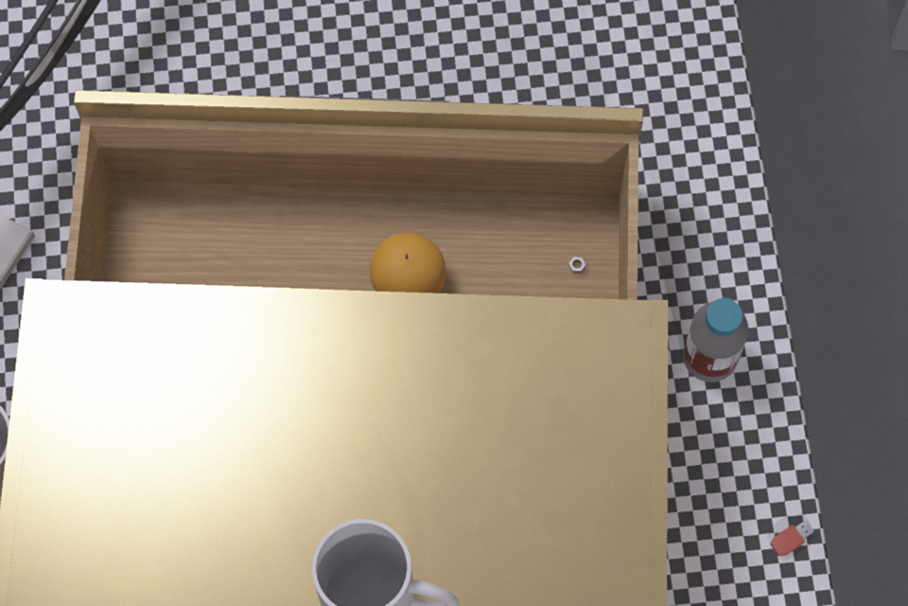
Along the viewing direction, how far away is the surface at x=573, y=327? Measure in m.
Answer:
Roughly 1.72 m.
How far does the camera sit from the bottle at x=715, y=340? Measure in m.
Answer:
Roughly 1.81 m.
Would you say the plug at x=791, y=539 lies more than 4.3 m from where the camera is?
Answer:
Nope.
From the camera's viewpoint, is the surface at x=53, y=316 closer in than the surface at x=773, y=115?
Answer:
Yep.
